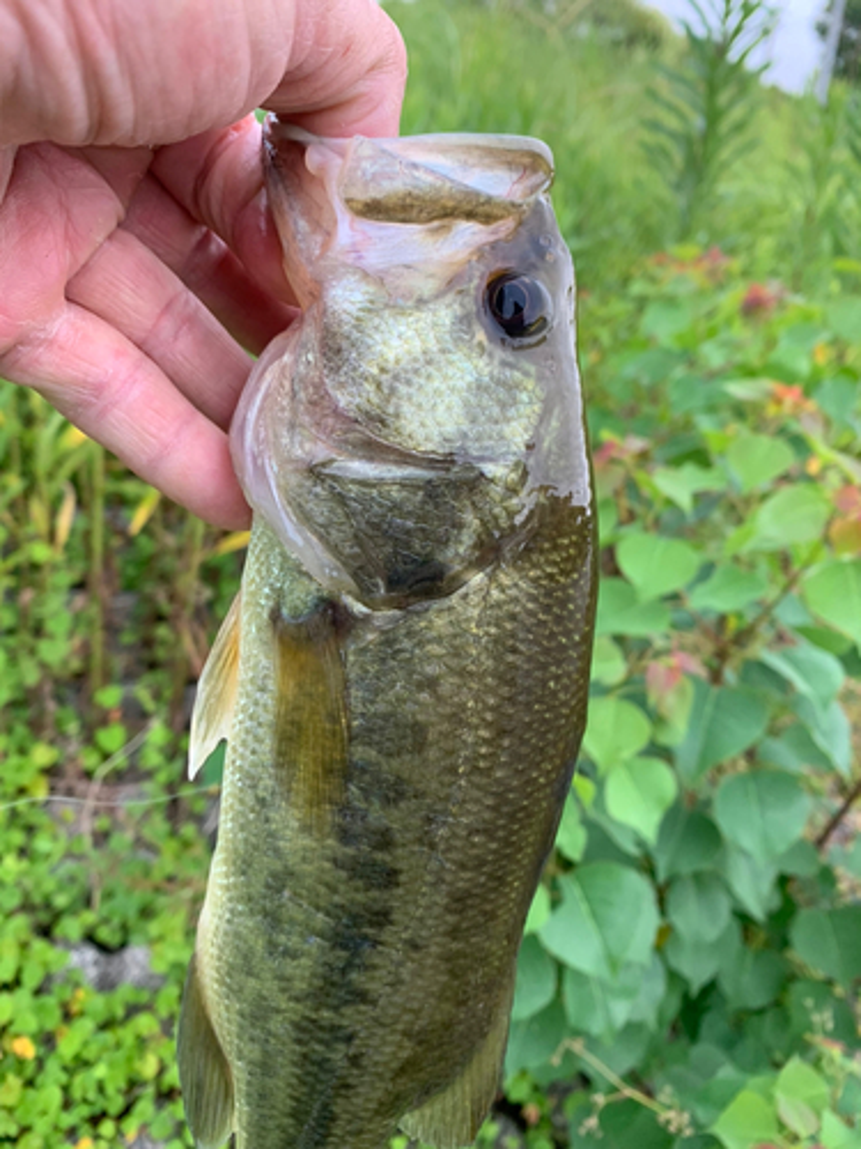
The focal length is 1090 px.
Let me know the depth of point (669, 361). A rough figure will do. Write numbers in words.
fifty-five centimetres
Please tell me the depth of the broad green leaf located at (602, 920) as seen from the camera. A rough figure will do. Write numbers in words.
forty-two centimetres
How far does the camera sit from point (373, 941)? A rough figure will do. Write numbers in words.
thirty-three centimetres
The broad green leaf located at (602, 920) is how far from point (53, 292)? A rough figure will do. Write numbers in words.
thirty centimetres
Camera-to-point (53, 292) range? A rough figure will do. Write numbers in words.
thirty-five centimetres
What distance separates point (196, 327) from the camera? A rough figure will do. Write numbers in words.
thirty-seven centimetres
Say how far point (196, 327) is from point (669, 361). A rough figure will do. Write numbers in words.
twenty-seven centimetres
